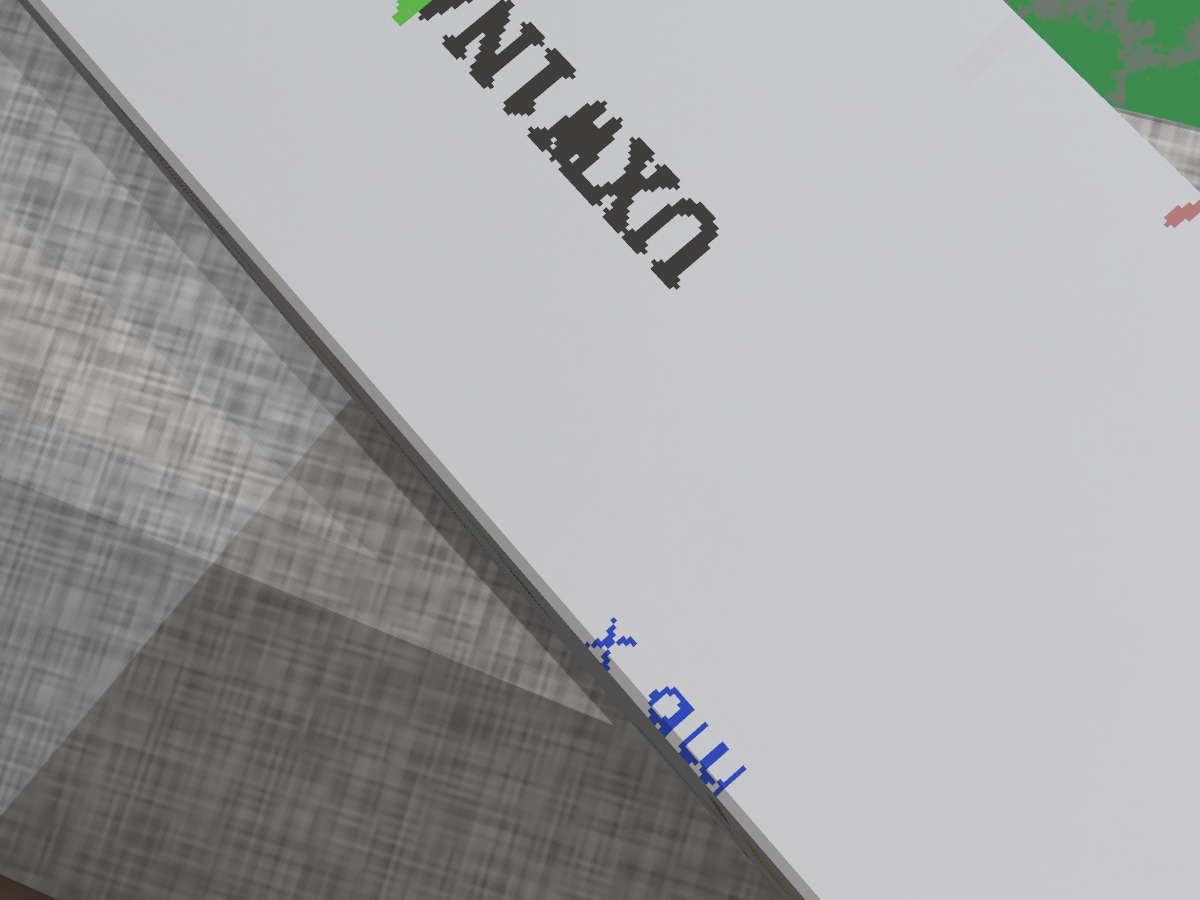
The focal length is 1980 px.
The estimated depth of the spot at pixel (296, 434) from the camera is 17.5 inches.
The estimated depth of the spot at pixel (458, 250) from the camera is 5.9 inches.
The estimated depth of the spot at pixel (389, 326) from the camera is 5.9 inches.
